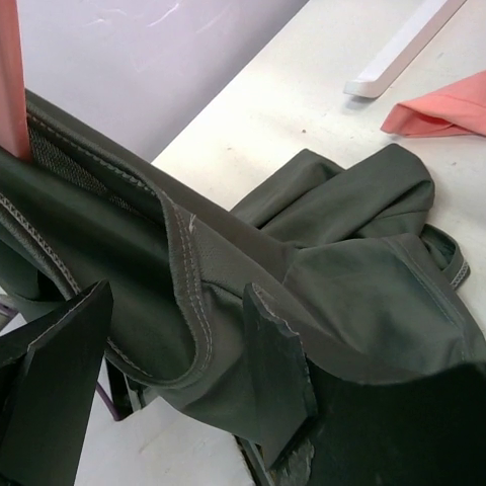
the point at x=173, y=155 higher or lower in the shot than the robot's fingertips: higher
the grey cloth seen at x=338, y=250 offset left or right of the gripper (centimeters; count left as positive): -11
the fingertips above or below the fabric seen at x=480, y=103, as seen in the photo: below
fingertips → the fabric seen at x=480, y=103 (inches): 13
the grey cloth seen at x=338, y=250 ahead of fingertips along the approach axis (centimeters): 10
